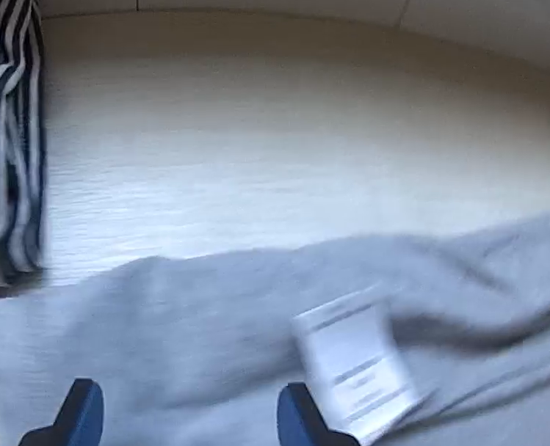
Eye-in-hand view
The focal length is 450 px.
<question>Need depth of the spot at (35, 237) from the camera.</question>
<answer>Its depth is about 212 mm.</answer>
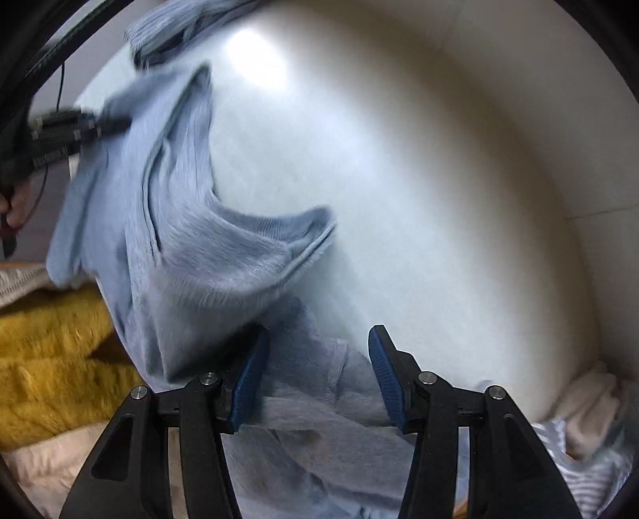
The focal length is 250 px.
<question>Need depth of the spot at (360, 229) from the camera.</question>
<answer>Its depth is about 184 mm.</answer>
